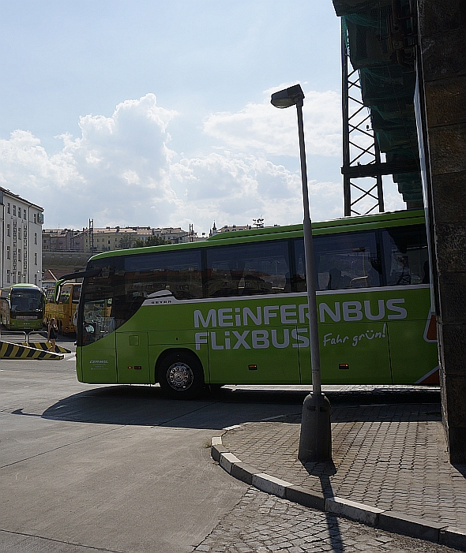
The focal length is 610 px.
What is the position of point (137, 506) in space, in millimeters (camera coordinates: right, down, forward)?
(-921, 2214, 5887)

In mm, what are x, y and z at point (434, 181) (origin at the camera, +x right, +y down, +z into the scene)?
(2346, -1111, 7129)

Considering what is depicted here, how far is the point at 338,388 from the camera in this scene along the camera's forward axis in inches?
595

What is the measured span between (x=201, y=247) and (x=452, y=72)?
7412mm

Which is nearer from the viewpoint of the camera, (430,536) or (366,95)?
(430,536)

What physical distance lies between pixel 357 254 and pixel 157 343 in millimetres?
4855

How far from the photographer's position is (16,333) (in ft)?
148

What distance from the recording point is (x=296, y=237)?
12.7 m

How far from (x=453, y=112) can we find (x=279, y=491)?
4635mm

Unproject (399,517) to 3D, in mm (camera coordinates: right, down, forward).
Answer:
(1364, 1983, 5031)

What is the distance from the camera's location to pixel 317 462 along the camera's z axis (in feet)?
23.0

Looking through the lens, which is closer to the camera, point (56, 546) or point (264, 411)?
point (56, 546)

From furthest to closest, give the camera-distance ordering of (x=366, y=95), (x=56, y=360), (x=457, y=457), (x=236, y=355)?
(x=56, y=360) → (x=366, y=95) → (x=236, y=355) → (x=457, y=457)

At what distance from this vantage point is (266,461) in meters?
7.23

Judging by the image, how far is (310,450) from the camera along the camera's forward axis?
7.11 metres

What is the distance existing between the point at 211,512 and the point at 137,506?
29.5 inches

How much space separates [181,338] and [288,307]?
8.36 ft

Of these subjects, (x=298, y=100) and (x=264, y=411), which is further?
(x=264, y=411)

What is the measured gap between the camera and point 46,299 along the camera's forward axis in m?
45.3

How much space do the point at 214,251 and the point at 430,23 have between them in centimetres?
719

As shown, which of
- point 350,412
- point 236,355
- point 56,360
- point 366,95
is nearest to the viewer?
point 350,412

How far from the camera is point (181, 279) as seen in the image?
13.6m

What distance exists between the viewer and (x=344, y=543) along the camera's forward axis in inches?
189
